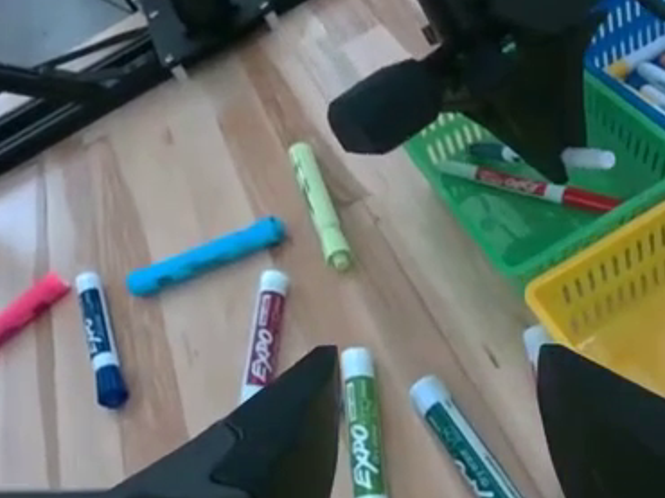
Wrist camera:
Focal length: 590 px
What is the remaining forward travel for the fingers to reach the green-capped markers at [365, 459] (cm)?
14.5

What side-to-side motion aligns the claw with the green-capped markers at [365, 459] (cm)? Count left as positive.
+2.0

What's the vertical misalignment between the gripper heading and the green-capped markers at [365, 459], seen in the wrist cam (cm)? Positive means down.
+13.9

